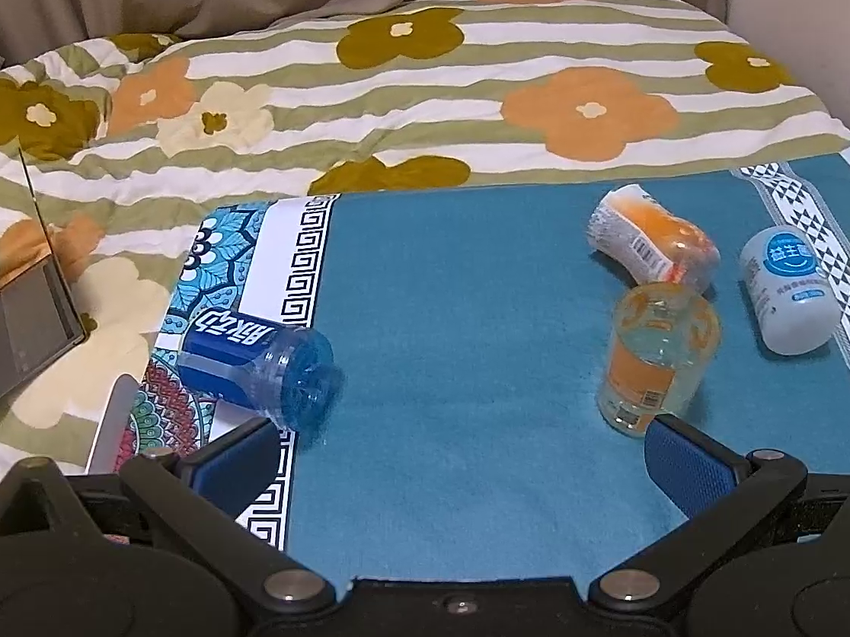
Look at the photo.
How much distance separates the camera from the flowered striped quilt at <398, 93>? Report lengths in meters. Approx. 0.968 m
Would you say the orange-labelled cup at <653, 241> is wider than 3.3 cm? Yes
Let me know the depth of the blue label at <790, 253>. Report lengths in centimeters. Approx. 34.4 cm
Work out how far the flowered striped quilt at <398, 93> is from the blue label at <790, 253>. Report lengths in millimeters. Approx. 783 mm
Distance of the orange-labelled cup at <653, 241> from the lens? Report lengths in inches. Approx. 14.5 in
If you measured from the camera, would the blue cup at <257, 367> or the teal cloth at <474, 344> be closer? The blue cup
